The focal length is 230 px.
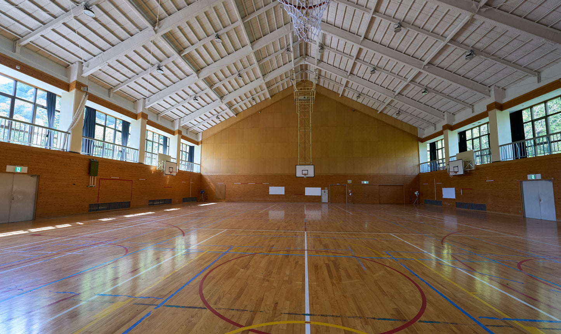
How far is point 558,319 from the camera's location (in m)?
2.75

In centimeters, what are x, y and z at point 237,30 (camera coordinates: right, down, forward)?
(-262, -834, 1413)

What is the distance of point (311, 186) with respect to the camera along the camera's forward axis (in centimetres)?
2375

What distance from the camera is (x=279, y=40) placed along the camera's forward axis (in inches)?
676

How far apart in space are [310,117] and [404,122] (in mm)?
9417

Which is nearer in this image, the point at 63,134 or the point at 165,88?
the point at 63,134

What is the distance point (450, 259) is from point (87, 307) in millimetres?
6572

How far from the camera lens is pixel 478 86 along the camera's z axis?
1441 cm

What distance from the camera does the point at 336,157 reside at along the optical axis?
78.4 feet

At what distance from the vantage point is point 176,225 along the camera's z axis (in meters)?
9.33

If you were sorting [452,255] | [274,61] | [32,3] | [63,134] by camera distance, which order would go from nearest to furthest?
[452,255]
[32,3]
[63,134]
[274,61]

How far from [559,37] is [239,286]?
50.6 ft

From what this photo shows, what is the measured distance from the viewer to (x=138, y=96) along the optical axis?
16266 mm

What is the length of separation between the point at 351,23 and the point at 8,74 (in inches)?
682

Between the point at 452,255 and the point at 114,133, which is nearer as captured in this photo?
the point at 452,255

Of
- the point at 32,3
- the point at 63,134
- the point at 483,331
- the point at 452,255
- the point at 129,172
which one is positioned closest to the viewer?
the point at 483,331

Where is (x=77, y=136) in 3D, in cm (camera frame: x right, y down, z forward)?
(-1063, -162, 1220)

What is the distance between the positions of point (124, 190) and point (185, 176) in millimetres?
7488

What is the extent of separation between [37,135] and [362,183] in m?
23.4

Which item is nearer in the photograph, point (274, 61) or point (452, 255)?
point (452, 255)

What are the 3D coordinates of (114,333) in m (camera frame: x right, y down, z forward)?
(-1.68, 1.68, 2.35)

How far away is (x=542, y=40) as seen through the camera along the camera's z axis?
399 inches

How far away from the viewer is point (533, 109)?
13828mm
